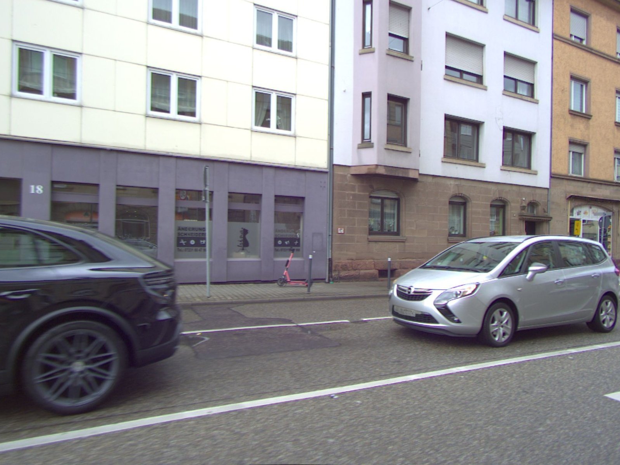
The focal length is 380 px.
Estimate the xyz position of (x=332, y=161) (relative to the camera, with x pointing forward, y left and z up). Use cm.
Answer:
(1367, -79, 243)

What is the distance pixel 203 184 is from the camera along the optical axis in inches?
378

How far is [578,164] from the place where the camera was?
2092 centimetres

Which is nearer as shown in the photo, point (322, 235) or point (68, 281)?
point (68, 281)

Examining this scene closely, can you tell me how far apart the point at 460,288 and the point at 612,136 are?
2281 centimetres

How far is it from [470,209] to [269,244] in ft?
31.3

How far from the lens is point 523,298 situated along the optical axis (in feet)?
19.5

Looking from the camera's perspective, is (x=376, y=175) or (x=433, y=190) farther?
(x=433, y=190)

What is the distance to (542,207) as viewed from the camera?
19.1 metres

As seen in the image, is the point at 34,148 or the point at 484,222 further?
the point at 484,222

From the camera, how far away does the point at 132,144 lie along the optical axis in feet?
34.9

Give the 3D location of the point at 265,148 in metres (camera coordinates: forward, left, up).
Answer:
(12.46, 1.48, 2.65)

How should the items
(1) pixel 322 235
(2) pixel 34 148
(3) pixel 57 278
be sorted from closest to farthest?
(3) pixel 57 278
(2) pixel 34 148
(1) pixel 322 235

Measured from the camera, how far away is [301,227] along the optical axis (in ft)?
42.8

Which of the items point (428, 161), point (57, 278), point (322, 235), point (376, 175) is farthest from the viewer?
point (428, 161)

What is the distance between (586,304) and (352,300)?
4.88 metres

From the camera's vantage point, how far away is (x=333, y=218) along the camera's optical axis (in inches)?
540

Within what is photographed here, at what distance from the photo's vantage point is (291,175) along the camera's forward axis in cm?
1285

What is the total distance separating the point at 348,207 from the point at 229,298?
6.15 metres

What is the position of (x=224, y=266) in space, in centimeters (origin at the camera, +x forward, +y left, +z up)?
(1179, 268, -102)

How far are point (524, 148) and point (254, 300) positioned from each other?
16202 millimetres

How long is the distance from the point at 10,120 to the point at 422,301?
34.6 ft

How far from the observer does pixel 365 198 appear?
47.1 feet
